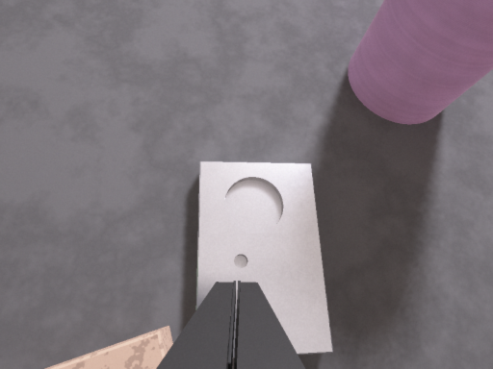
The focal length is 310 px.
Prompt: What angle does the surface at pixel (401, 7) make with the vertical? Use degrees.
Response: 0 deg

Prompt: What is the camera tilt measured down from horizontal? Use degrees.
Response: 68 deg

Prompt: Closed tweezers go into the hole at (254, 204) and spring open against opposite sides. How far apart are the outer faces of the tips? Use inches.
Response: 1.1 in

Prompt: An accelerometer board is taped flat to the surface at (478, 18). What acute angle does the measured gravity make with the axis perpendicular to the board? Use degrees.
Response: 90 deg

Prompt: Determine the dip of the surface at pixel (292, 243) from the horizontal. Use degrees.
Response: 0 deg

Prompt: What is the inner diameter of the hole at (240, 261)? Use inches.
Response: 0.2 in

